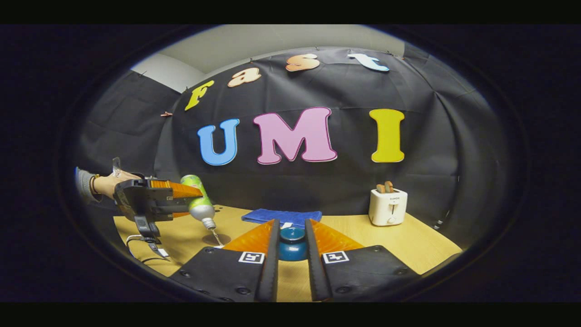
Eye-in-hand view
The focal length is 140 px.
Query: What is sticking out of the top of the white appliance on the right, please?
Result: Brown pieces that look like bread
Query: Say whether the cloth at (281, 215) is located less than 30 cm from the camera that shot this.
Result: No
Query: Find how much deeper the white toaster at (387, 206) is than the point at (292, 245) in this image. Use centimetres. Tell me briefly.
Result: Approximately 24.5 cm.
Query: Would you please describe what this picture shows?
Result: A fisheye view over a gripper's orange-and-black fingers shows a blue object between them on a wooden table, with another gripper holding a green and white bottle on the left, a white toaster on the right, and colourful letters spelling "Fast UMI" on a black backdrop.
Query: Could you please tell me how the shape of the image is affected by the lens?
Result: The view is a wide fisheye image with curved edges and dark borders around it.
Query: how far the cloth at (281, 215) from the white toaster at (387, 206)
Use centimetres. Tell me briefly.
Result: Just about 44.6 cm.
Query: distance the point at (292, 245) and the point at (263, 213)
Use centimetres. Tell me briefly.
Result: About 55.5 cm apart.
